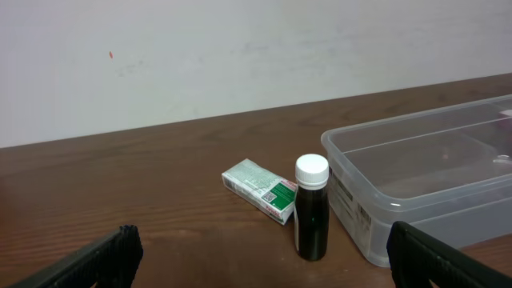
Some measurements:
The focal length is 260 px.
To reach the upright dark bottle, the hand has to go right.
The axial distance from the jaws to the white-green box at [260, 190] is twenty centimetres.
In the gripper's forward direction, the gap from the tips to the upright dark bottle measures twelve centimetres.
